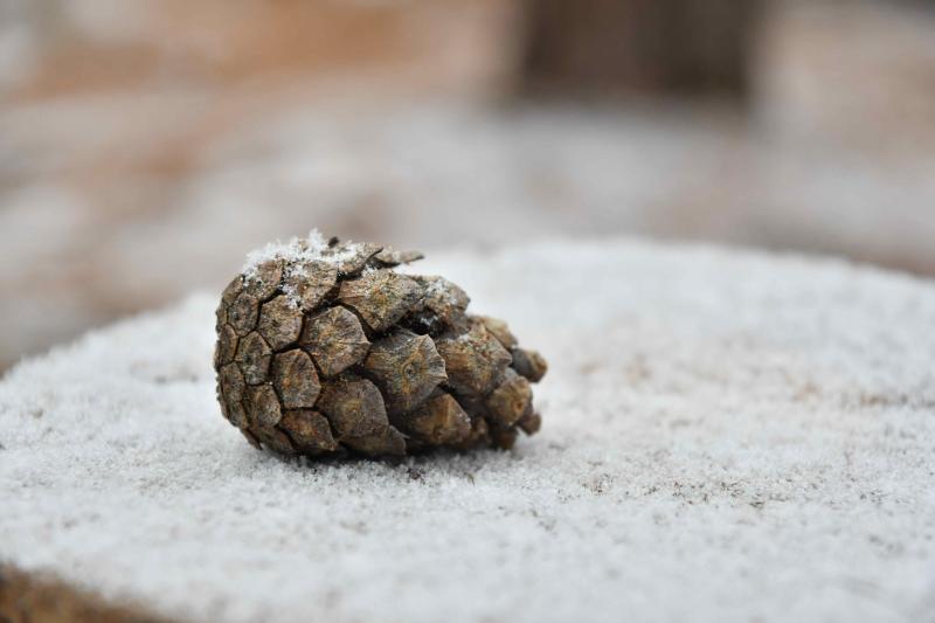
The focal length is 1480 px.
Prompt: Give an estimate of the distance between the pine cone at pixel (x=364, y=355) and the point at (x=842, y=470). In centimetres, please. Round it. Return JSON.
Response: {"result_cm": 7}

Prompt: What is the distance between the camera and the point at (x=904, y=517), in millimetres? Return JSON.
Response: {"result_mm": 198}

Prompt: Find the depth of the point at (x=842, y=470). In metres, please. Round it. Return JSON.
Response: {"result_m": 0.21}

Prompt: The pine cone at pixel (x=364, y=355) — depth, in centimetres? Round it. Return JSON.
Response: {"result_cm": 21}

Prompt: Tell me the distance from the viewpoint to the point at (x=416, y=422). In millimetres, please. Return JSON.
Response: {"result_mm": 215}

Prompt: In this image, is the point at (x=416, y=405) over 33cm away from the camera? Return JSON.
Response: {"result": false}

